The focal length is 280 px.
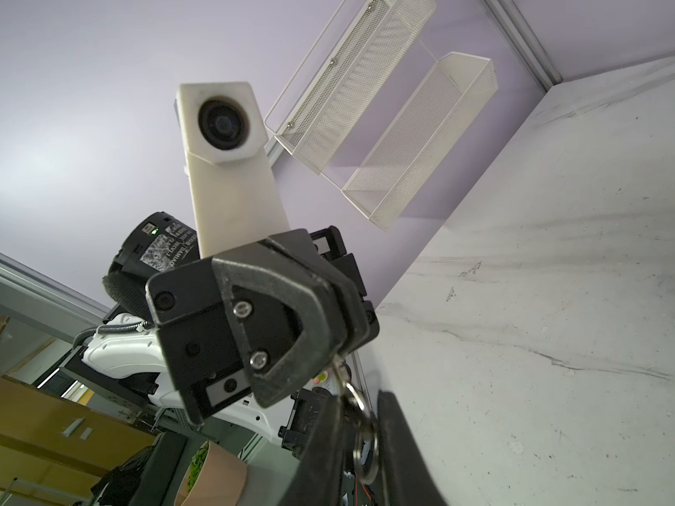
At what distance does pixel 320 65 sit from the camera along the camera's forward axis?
1.806ft

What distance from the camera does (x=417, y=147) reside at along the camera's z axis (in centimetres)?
59.6

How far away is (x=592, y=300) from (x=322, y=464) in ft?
1.25

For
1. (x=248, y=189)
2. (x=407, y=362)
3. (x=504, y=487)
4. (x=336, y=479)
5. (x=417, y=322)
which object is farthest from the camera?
(x=417, y=322)

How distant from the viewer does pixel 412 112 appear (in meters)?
0.58

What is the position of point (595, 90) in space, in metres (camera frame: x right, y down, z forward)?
(0.465, -0.275, 0.470)

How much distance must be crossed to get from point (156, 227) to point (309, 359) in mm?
174

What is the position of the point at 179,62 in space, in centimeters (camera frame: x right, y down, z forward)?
(-28.8, -32.9, 53.6)

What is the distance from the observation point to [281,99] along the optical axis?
563mm

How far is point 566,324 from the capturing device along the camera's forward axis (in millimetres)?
316

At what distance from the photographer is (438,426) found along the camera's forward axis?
1.269 feet

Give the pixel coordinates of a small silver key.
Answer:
[356,394]

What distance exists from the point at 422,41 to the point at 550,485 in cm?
68.7

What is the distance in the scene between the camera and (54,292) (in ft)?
2.11

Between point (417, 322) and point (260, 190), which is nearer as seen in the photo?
point (260, 190)

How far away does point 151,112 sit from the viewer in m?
0.56

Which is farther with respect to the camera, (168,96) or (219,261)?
(168,96)

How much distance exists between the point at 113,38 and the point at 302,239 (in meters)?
0.64
